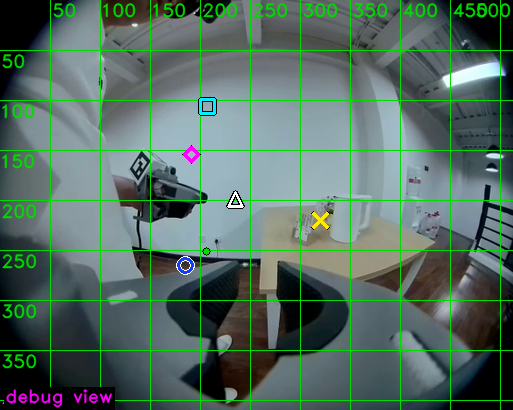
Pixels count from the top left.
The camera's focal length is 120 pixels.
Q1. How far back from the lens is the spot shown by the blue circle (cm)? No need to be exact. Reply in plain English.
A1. Roughly 139 cm.

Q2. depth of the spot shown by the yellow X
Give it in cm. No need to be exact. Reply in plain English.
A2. Maybe 82 cm.

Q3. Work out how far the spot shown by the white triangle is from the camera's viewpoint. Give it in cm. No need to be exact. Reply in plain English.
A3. Looks like 127 cm.

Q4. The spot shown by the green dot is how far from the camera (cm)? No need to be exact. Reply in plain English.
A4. Looks like 144 cm.

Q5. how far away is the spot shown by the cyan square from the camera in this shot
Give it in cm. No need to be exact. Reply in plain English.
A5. Roughly 106 cm.

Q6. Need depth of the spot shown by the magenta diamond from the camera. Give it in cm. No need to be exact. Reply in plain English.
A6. Its depth is about 119 cm.

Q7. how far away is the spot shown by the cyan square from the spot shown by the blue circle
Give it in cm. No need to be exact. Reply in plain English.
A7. ~199 cm

